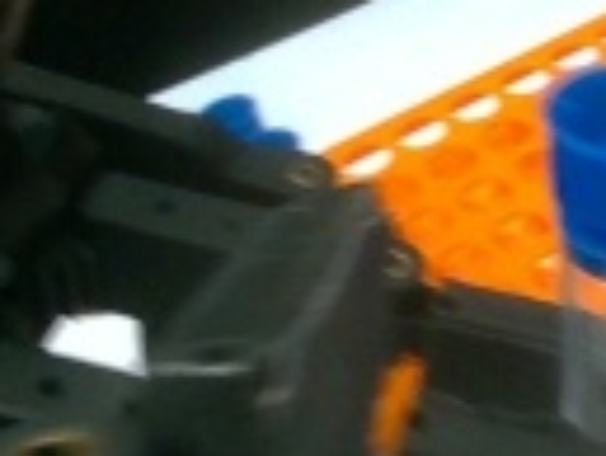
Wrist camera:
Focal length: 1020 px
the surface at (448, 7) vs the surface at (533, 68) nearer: the surface at (533, 68)
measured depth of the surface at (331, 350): 9 centimeters
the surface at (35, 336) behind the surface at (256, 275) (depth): 7 centimeters
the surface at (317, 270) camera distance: 9 centimeters
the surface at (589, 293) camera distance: 12 centimeters
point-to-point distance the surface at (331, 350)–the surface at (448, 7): 46 centimeters
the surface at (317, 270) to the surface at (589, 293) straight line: 4 centimeters
